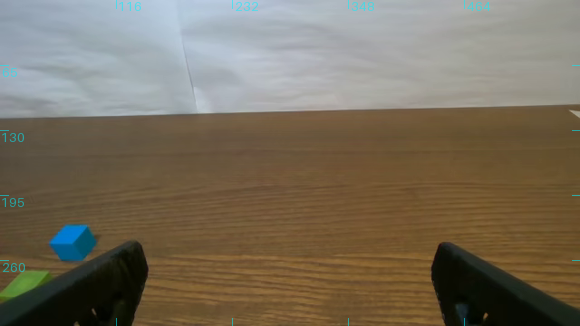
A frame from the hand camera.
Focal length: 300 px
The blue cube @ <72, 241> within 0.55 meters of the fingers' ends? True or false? true
